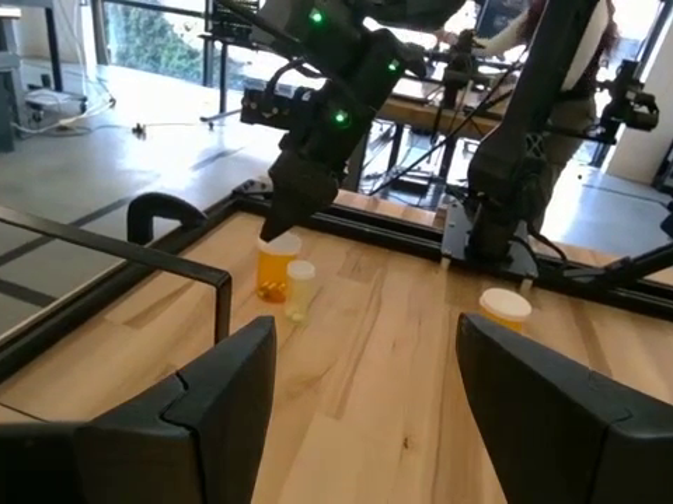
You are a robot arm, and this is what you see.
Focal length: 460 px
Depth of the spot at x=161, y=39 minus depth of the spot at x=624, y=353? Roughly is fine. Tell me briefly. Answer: Looks like 3.8 m.
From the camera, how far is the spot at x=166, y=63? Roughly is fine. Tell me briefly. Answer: I'd say 4.4 m.
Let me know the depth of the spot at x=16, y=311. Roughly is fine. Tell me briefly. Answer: Close to 1.7 m.
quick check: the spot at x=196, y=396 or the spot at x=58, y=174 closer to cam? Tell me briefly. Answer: The spot at x=196, y=396, it seems.
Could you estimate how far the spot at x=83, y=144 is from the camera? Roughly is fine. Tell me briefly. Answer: Somewhere near 3.2 m.
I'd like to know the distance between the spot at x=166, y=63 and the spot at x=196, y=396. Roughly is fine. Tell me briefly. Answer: Looks like 5.0 m.
